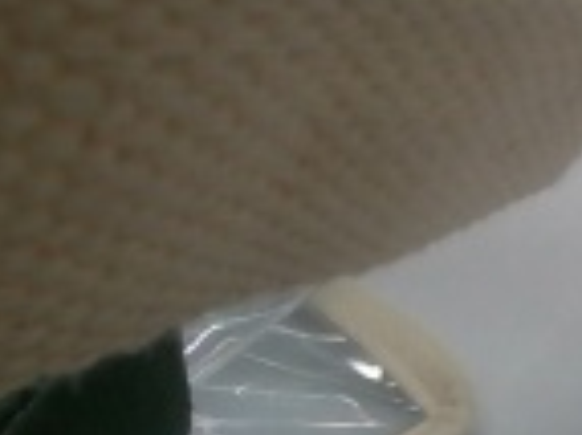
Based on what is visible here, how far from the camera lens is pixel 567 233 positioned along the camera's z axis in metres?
0.207

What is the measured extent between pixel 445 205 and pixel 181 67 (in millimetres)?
37

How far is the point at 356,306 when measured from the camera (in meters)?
0.184

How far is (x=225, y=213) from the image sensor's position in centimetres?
4.9

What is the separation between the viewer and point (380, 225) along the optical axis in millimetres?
65

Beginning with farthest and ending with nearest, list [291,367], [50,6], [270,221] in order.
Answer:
1. [291,367]
2. [270,221]
3. [50,6]

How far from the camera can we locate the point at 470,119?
60 mm

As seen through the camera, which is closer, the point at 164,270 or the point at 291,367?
the point at 164,270

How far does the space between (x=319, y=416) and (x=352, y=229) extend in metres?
0.110

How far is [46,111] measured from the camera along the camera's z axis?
1.41 inches

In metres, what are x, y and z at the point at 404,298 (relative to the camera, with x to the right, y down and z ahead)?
(0.025, 0.018, 0.195)

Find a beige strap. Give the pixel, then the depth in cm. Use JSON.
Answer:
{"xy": [50, 136], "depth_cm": 3.7}

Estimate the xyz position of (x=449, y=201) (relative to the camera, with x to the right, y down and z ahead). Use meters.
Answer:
(0.013, -0.001, 0.070)

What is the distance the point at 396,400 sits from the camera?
167mm

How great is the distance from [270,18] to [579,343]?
0.161 m

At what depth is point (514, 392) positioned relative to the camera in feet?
0.572

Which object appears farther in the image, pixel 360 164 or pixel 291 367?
pixel 291 367
